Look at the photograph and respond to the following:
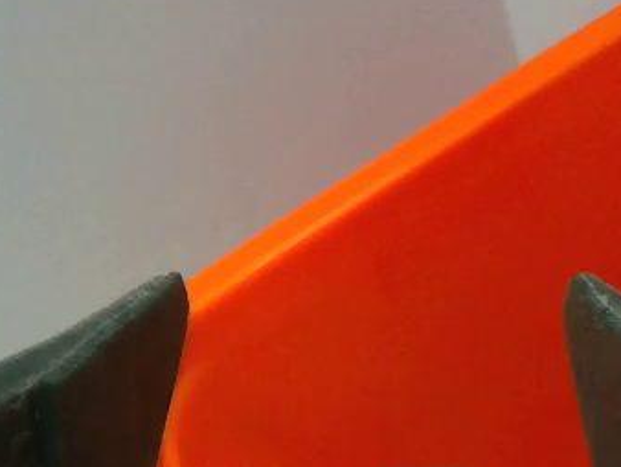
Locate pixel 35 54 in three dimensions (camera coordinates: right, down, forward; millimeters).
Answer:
(-126, -84, 349)

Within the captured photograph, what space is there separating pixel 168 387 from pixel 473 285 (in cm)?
18.9

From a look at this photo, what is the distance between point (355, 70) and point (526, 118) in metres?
0.163

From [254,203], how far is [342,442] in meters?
0.176

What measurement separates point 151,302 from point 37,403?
1.71 inches

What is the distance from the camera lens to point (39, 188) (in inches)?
14.96

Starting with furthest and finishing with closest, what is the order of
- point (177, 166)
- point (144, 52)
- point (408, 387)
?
point (177, 166) → point (144, 52) → point (408, 387)

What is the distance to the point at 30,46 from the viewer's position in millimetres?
346

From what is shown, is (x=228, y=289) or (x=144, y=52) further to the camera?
(x=144, y=52)

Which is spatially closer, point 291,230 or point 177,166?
point 291,230

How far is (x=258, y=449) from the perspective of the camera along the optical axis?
0.278 metres

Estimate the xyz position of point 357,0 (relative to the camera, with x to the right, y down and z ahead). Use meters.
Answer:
(0.027, -0.131, 0.401)

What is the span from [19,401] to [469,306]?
23.7 centimetres

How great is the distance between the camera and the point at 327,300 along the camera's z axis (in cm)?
27.6

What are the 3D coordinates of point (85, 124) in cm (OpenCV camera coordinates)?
(-11.1, -5.5, 37.3)

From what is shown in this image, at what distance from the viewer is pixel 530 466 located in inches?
14.14

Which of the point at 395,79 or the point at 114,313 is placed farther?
the point at 395,79

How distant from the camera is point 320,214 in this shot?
0.270 m

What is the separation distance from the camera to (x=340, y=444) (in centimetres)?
30.3

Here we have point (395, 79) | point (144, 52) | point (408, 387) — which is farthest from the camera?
point (395, 79)

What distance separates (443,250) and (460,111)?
57 mm

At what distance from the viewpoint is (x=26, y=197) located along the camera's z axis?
379mm

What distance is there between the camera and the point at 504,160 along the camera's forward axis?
0.923ft
